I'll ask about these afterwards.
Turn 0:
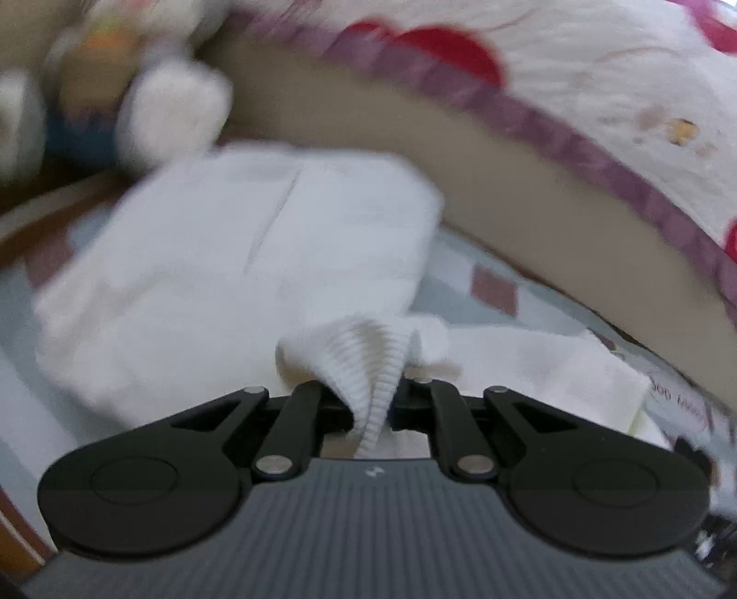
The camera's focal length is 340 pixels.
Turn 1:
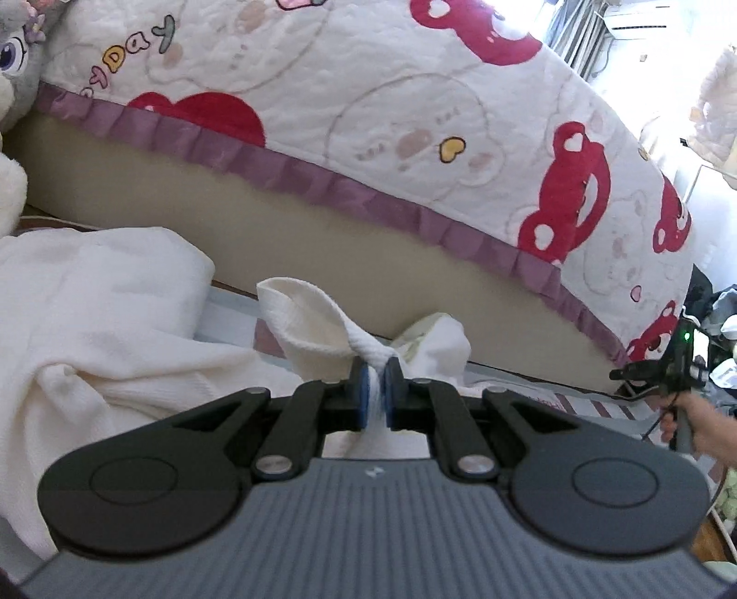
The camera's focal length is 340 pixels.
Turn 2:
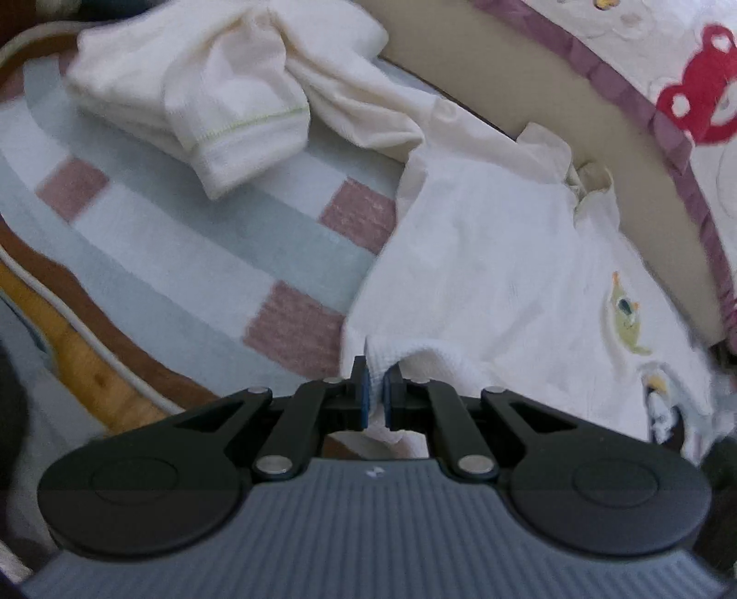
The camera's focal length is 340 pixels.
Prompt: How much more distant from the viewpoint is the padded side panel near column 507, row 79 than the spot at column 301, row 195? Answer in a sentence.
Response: The depth of the padded side panel near column 507, row 79 minus the depth of the spot at column 301, row 195 comes out to 155 millimeters.

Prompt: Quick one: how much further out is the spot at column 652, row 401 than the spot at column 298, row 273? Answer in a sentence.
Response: Seen from the camera, the spot at column 652, row 401 lies further off than the spot at column 298, row 273 by about 132 millimeters.

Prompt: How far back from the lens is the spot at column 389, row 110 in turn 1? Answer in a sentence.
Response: The spot at column 389, row 110 in turn 1 appears at a camera distance of 387 millimeters.

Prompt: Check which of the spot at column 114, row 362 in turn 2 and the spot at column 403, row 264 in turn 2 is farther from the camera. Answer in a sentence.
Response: Of the spot at column 114, row 362 in turn 2 and the spot at column 403, row 264 in turn 2, the more distant from the viewpoint is the spot at column 403, row 264 in turn 2.

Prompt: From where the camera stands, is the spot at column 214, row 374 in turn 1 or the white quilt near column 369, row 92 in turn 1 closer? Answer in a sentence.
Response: Of the white quilt near column 369, row 92 in turn 1 and the spot at column 214, row 374 in turn 1, the one nearer the lens is the spot at column 214, row 374 in turn 1.

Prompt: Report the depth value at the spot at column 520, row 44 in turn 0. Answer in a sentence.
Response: In camera coordinates, the spot at column 520, row 44 in turn 0 has a depth of 289 millimeters.

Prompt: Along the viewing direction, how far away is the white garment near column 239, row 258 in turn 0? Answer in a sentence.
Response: Judging by eye, the white garment near column 239, row 258 in turn 0 is 231 millimeters from the camera.

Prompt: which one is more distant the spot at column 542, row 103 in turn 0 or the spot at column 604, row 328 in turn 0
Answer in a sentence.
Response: Depth comparison of the spot at column 542, row 103 in turn 0 and the spot at column 604, row 328 in turn 0: the farther is the spot at column 604, row 328 in turn 0.

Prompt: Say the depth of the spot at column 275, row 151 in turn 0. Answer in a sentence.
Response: The range from the camera to the spot at column 275, row 151 in turn 0 is 333 millimeters.

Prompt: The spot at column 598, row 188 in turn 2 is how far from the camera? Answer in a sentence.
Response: The camera sees the spot at column 598, row 188 in turn 2 at a depth of 472 millimeters.

